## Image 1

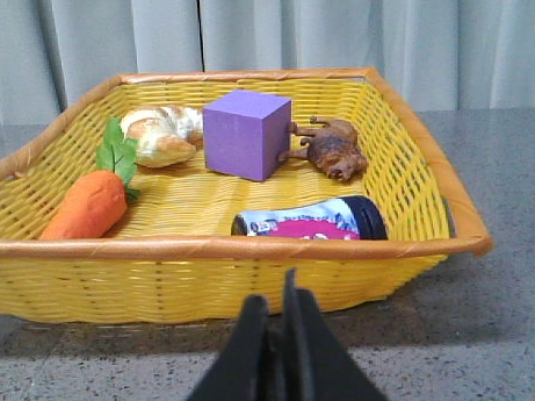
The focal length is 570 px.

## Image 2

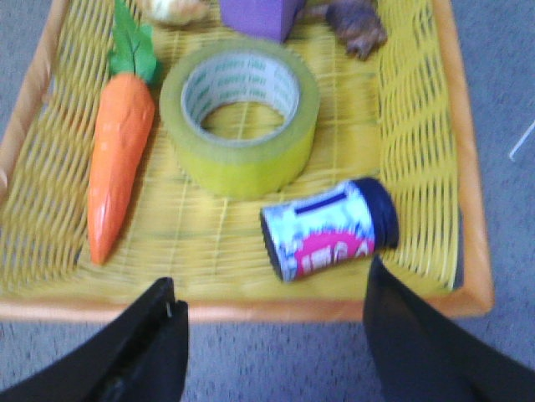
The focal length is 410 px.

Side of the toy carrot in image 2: left.
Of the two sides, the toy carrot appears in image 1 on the left.
